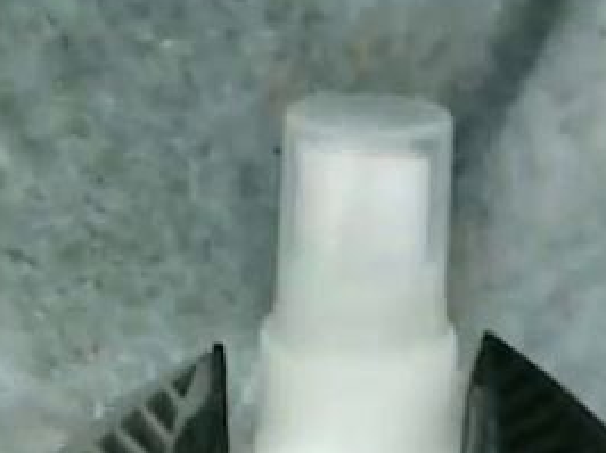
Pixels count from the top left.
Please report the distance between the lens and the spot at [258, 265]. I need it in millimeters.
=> 123
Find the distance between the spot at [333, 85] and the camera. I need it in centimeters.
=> 11.4
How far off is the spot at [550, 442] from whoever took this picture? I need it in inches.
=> 4.2
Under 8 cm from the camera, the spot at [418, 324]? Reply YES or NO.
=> NO.
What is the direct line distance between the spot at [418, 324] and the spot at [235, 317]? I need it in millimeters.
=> 26
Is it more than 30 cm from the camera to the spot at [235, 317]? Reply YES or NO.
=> NO.
